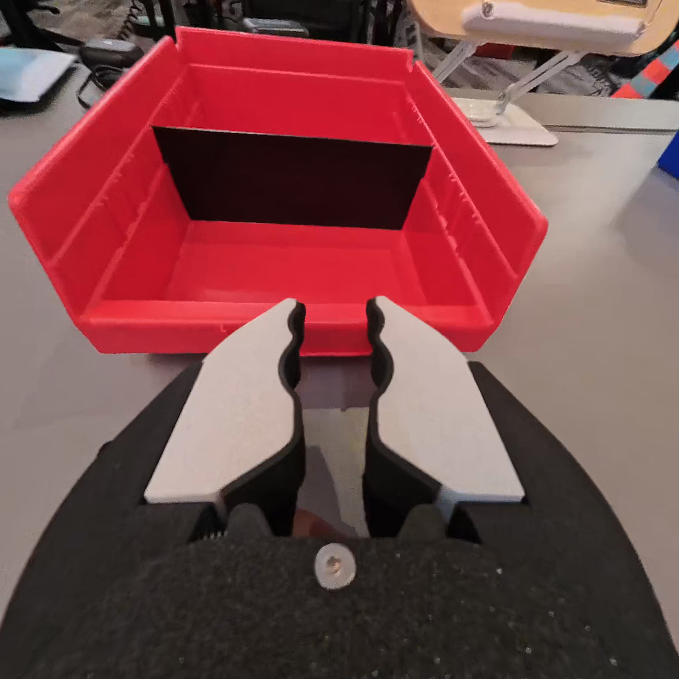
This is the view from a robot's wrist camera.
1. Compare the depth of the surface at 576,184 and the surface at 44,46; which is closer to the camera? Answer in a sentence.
The surface at 576,184 is in front.
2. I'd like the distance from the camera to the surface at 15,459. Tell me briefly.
166 millimetres from the camera.
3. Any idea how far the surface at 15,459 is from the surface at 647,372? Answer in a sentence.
My estimate is 371 millimetres.
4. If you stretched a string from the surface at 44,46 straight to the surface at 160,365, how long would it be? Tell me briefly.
3151 millimetres
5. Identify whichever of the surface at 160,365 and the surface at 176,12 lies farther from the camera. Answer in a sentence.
My answer is the surface at 176,12.
